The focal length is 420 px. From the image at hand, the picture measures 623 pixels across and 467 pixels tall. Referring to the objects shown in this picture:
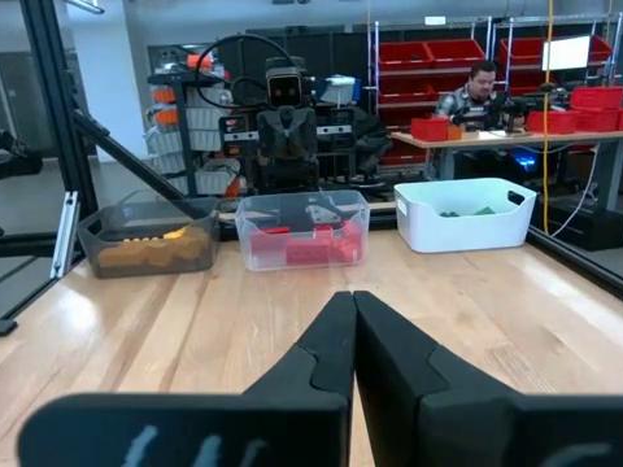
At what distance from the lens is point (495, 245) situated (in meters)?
0.612

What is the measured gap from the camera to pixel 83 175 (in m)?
0.669

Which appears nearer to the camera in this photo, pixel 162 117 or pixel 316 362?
pixel 316 362

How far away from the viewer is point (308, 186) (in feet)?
2.329

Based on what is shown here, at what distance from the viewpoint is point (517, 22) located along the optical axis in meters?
3.896

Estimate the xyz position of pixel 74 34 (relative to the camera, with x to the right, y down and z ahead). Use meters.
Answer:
(-2.214, -1.859, 3.901)

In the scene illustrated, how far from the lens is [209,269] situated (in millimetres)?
600

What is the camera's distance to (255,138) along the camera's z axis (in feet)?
1.839

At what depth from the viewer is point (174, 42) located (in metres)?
4.007

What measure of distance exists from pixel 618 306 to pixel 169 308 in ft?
1.633

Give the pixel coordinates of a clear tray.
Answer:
(244, 232)

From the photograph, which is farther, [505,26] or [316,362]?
[505,26]

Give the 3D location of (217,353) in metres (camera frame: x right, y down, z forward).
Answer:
(-0.091, 0.116, 0.404)

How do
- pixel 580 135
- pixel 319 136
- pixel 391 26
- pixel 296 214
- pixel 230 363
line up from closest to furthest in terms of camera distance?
pixel 230 363, pixel 319 136, pixel 296 214, pixel 580 135, pixel 391 26

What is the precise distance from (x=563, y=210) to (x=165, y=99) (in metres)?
2.582

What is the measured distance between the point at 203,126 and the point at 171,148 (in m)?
0.241

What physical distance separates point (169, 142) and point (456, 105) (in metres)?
1.804

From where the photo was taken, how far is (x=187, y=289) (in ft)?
1.769
